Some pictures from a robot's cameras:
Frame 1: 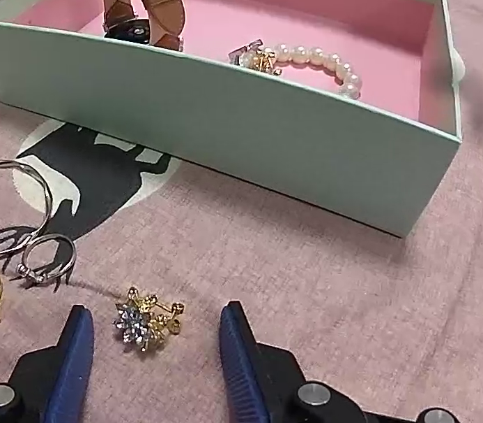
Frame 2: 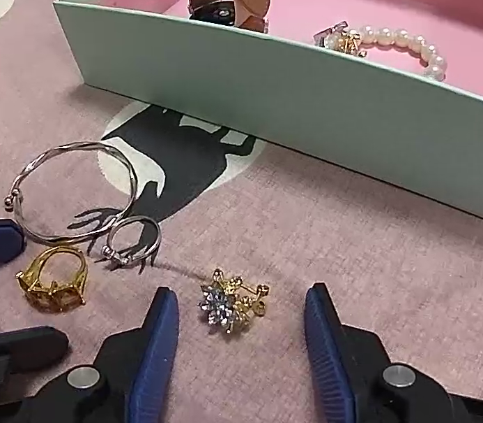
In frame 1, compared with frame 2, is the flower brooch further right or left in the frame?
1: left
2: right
1
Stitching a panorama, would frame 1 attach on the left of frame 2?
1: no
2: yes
1
